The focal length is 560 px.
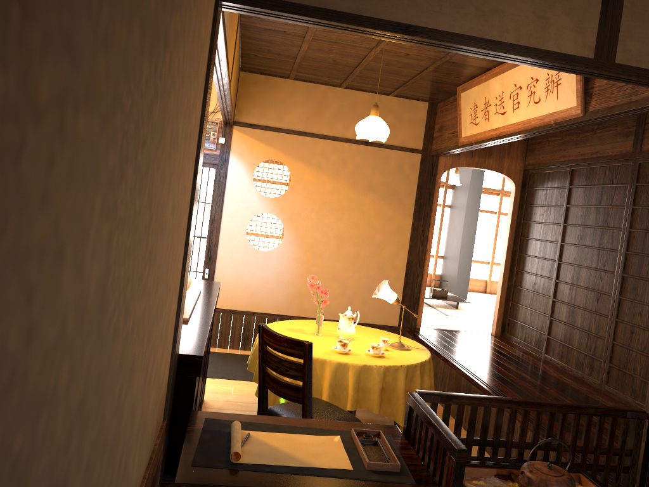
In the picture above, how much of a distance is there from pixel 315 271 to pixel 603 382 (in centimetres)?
302

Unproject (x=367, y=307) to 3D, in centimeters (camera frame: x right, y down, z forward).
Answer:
(50, 91, 643)

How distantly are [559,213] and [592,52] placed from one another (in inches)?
144

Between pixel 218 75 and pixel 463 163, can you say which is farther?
pixel 463 163

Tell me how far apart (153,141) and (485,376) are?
4234 mm

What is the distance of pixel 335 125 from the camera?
6269 mm

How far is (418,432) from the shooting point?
225 centimetres

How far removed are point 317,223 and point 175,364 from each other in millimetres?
4085

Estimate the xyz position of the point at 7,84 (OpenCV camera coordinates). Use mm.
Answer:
(-251, -113, 444)

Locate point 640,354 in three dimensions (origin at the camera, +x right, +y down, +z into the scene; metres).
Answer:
(2.50, 1.01, 4.45)

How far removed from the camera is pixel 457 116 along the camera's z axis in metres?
5.78

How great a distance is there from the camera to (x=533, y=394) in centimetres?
443

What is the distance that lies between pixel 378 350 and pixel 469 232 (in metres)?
6.40

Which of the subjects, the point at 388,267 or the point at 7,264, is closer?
the point at 7,264

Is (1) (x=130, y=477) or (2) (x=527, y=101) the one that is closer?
(1) (x=130, y=477)

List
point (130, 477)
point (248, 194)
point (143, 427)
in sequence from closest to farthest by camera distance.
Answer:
point (130, 477), point (143, 427), point (248, 194)

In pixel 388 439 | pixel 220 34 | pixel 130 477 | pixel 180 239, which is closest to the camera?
pixel 130 477

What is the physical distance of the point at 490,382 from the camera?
4.60m

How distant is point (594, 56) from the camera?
98.8 inches

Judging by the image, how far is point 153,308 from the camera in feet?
4.91

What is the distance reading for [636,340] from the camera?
4512 mm

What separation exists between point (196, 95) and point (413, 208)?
15.6ft

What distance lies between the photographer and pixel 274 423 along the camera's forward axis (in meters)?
2.28
